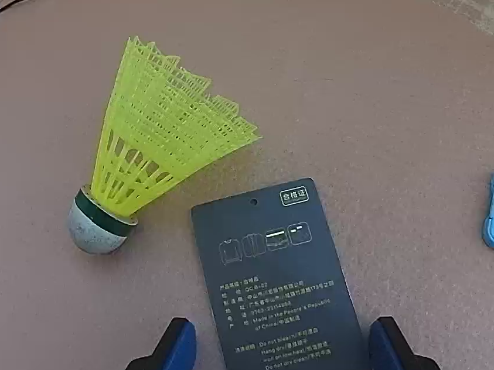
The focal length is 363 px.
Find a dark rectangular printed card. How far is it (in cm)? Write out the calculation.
Position in the image: (288, 312)
Opposite edges: (218, 336), (351, 301)
Size in the image = √((351 - 218)² + (336 - 301)²) = 138 px
True size ≈ 5.0 cm
Distance = focal length · true size / size in the image = 363 · 5.0 / 138 = 13.2 cm
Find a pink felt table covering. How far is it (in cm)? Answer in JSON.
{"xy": [397, 107], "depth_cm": 15.2}
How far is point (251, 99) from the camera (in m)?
0.159
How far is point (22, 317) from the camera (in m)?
0.134
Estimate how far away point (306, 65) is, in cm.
16.4
